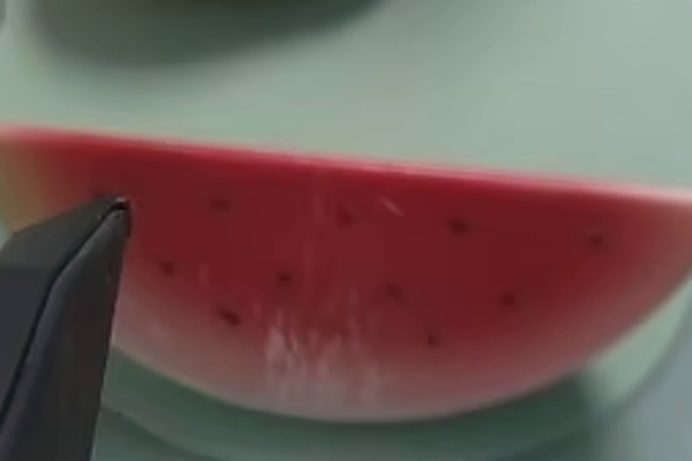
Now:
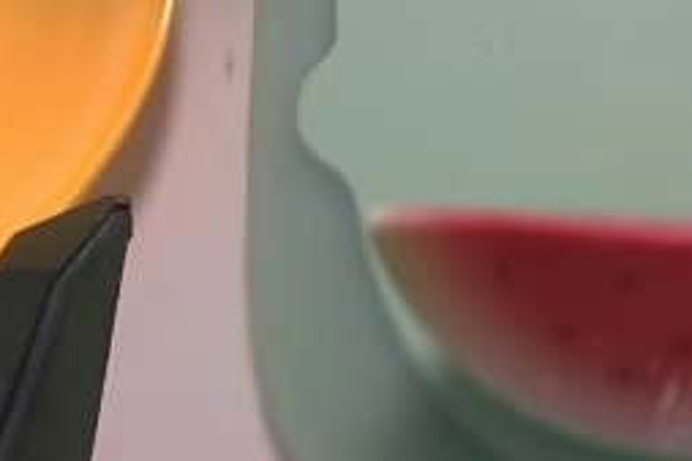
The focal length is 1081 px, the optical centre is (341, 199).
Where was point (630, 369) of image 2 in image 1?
[236, 310]
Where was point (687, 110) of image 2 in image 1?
[337, 107]
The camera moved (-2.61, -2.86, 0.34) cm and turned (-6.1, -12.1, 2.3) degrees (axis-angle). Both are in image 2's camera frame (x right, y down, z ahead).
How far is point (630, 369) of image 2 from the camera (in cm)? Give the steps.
In image 1: (236, 310)
Lens distortion: small
Without the rotation = (236, 310) rotated by (6.1, 12.1, -2.3) degrees = (467, 194)
Shift in y = 194 - 369 = -175 px
Pixels from centre = 194 - 199 = -5 px
Depth = (focal length * move down - pixels from centre * move ahead) / shift = (1081 * (-2.86) - (-5) * 0.34) / (-175) = (-3091.66 - (-1.7)) / (-175) = -3089.96 / (-175) = 17.7 cm
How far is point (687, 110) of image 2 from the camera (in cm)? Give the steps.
In image 1: (337, 107)
Lens distortion: small
Without the rotation = (337, 107) rotated by (6.1, 12.1, -2.3) degrees = (564, -19)
Shift in y = -19 - 110 = -129 px
Pixels from centre = -19 - 199 = -218 px
Depth = (focal length * move down - pixels from centre * move ahead) / shift = (1081 * (-2.86) - (-218) * 0.34) / (-129) = (-3091.66 - (-74.12)) / (-129) = -3017.54 / (-129) = 23.4 cm
